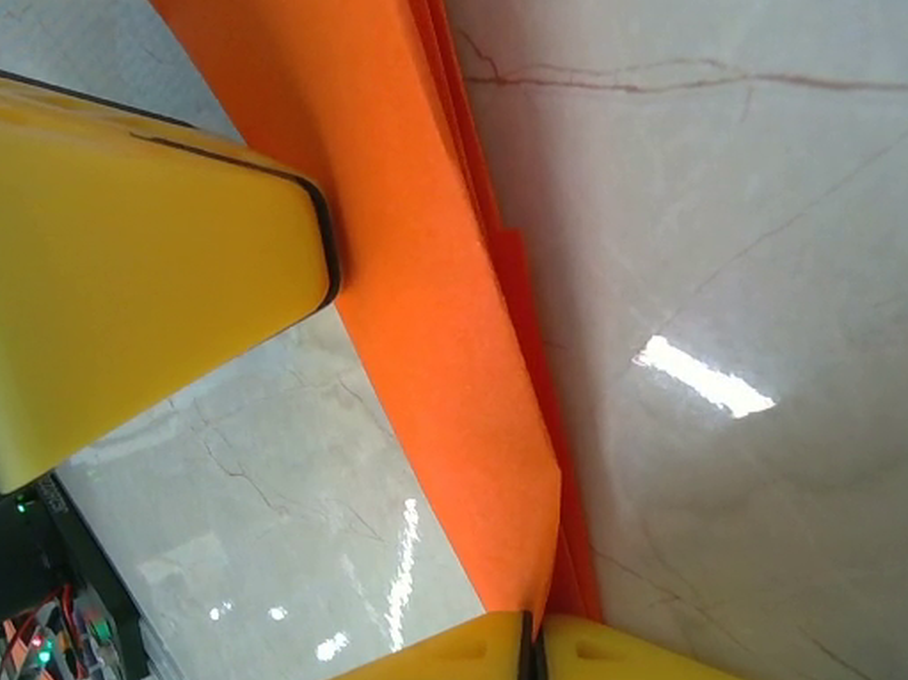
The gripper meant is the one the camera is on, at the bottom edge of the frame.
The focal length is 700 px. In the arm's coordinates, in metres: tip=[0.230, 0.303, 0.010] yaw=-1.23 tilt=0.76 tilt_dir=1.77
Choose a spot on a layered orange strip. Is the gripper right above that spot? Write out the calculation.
Layered orange strip: at (327, 59)
Going straight down, the gripper lands at: (549, 637)
Error right in the image: about -0.026 m
Error up in the image: about 0.073 m
Image right, in the arm's axes = (cos(yaw), sin(yaw)) = (cos(-1.23), sin(-1.23)) = (0.334, -0.942)
Image up, in the arm's axes = (-sin(yaw), cos(yaw)) = (0.942, 0.334)
Move = error right * image right + error up * image up = -0.026 * (0.334, -0.942) + 0.073 * (0.942, 0.334) = (0.060, 0.049) m
Target = tip + move = (0.230, 0.303) + (0.060, 0.049) = (0.290, 0.352) m
Distance to move = sqrt(0.060^2 + 0.049^2) = 0.077 m
Lined up (within 0.02 m)? 0.077 >= 0.02, so no
